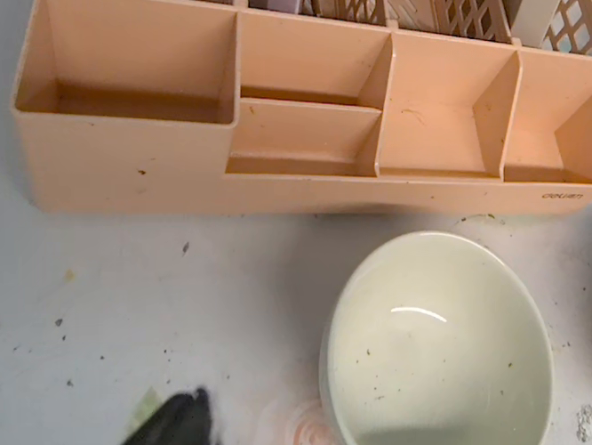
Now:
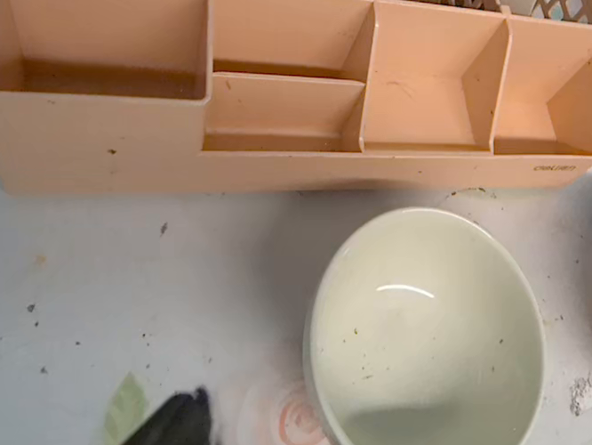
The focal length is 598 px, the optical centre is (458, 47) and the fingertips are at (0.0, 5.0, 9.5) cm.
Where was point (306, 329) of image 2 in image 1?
[322, 350]
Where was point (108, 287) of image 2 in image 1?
[132, 304]
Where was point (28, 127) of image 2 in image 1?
[66, 148]
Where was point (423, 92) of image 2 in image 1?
[436, 119]
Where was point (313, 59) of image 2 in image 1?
[332, 86]
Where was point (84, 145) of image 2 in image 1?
[116, 165]
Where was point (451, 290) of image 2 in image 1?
[461, 314]
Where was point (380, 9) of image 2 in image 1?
[398, 40]
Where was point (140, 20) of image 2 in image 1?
[171, 48]
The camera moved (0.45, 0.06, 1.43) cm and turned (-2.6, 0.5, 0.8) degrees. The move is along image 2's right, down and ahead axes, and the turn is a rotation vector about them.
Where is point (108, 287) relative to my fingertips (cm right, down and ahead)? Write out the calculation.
In image 1: (132, 304)
Lens distortion: small
With the camera's turn undone = (132, 304) rotated by (2.6, -0.5, -0.8) degrees = (135, 278)
Disparity in x = 135 - 108 = 27 px
Pixels from centre = 135 - 458 = -323 px
Depth = (focal length * move right - pixels from centre * move ahead) / disparity = (598 * 0.45 - (-323) * 1.43) / 27 = (269.1 - (-461.89)) / 27 = 730.99 / 27 = 27.1 cm
Right of the camera ~ -15.9 cm
Down from the camera ~ 10.1 cm
From the fingertips = (right, down, depth) - fingertips = (-15.9, 10.1, 27.1) - (0.0, 5.0, 9.5) = (-15.9, 5.1, 17.6) cm
Would closing now pinch that exact spot? no
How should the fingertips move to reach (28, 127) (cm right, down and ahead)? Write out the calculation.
In image 1: (66, 148)
Lens distortion: small
With the camera's turn undone = (66, 148) rotated by (2.6, -0.5, -0.8) degrees = (62, 126)
Disparity in x = 62 - 28 = 34 px
Pixels from centre = 62 - 458 = -396 px
Depth = (focal length * move right - pixels from centre * move ahead) / disparity = (598 * 0.45 - (-396) * 1.43) / 34 = (269.1 - (-566.28)) / 34 = 835.38 / 34 = 24.6 cm
Right of the camera ~ -17.7 cm
Down from the camera ~ 3.1 cm
From the fingertips = (right, down, depth) - fingertips = (-17.7, 3.1, 24.6) - (0.0, 5.0, 9.5) = (-17.7, -1.9, 15.1) cm
Would closing now pinch that exact spot? no
